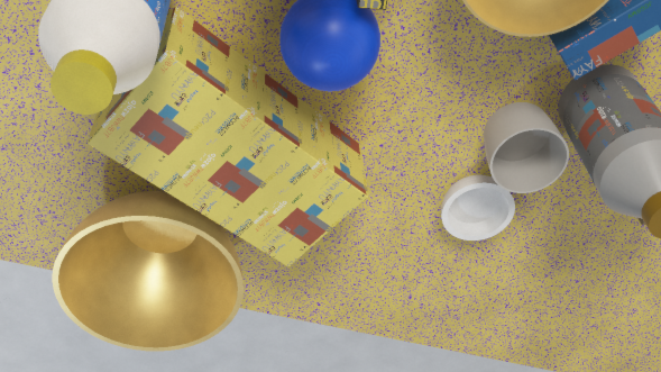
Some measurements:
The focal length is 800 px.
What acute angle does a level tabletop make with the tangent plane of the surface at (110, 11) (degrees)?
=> 60°
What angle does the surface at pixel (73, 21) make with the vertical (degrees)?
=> 30°
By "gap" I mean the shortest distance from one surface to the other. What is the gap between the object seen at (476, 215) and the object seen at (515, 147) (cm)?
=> 1.4 cm
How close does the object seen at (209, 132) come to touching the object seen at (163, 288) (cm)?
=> 0.7 cm
